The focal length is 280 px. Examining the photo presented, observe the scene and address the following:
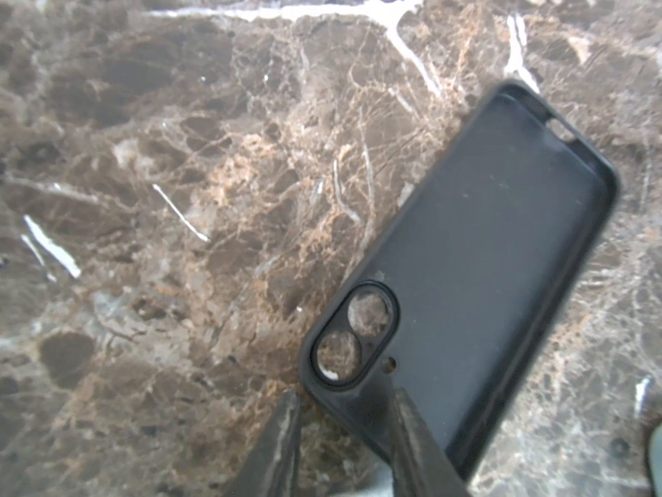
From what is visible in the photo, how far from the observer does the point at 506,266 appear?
0.111 m

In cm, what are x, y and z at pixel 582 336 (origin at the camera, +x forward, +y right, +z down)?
(11.4, 10.8, 3.5)

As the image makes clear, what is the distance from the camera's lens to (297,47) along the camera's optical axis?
12.0cm

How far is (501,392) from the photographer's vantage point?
10.2 centimetres

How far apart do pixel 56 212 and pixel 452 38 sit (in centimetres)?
17.4

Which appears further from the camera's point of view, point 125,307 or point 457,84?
point 457,84

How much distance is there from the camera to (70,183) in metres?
0.103

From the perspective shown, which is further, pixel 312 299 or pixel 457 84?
pixel 457 84

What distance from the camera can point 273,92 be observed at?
0.379ft

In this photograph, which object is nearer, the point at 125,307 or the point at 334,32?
the point at 125,307

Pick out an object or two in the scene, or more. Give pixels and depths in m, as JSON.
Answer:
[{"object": "phone case", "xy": [486, 257], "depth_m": 0.111}]

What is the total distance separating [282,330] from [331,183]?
5.6 centimetres

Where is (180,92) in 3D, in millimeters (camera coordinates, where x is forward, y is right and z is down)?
(112, -58, -57)

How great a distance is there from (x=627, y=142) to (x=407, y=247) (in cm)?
12.9

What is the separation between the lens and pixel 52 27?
0.110m

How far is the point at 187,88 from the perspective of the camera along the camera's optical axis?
112mm

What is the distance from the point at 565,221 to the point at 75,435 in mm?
197

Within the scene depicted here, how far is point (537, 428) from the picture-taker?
106mm
